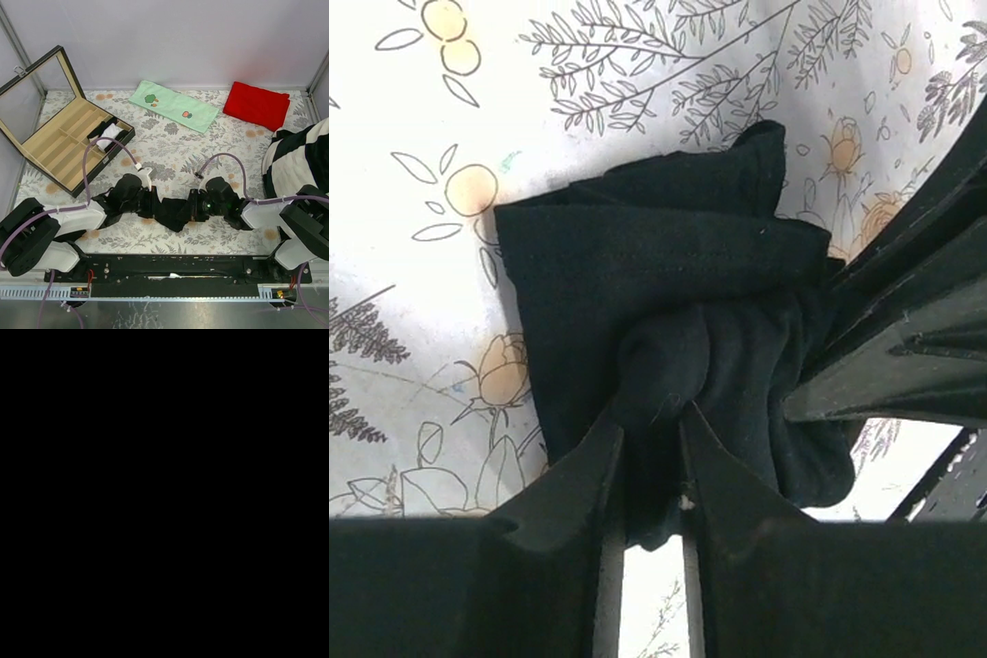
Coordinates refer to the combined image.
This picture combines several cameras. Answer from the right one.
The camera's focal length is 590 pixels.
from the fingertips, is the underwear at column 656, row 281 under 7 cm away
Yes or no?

yes

